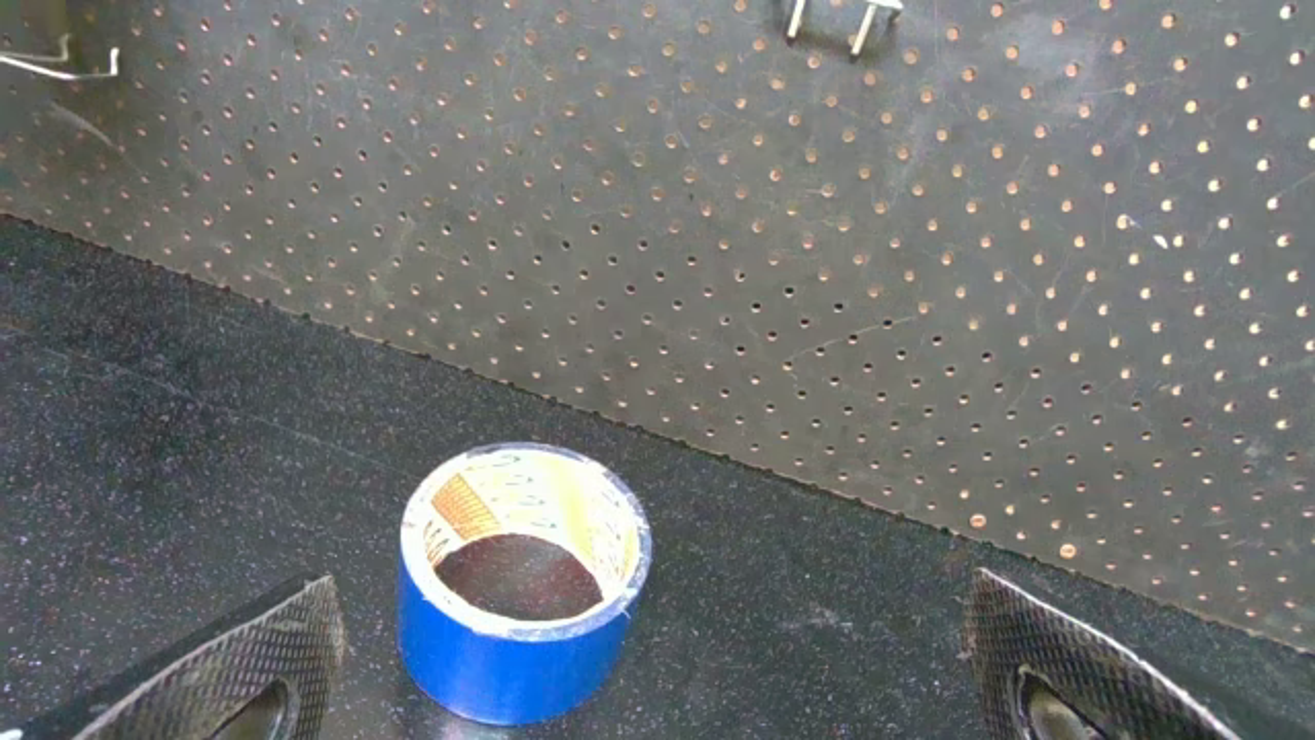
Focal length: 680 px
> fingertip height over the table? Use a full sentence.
The fingertips are 6 inches off the table.
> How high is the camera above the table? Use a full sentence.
The camera is 9 inches above the table.
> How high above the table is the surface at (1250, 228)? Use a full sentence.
Relative to the table, the height of the surface at (1250, 228) is 8 inches.
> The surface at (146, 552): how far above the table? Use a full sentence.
The surface at (146, 552) is 0 inches above the table.
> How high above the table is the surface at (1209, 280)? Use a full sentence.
Measured up from the table, the surface at (1209, 280) is at 7 inches.
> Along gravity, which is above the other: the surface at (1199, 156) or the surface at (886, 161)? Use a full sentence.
Of the surface at (1199, 156) and the surface at (886, 161), the surface at (1199, 156) is higher.
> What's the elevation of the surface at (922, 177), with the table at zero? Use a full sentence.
Relative to the table, the height of the surface at (922, 177) is 7 inches.
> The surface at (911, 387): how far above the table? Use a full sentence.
Relative to the table, the height of the surface at (911, 387) is 3 inches.
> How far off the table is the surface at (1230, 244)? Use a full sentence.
The surface at (1230, 244) is 7 inches above the table.
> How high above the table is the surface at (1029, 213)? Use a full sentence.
The surface at (1029, 213) is 7 inches above the table.
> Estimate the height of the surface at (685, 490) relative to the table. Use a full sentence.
The surface at (685, 490) is 0 inches above the table.
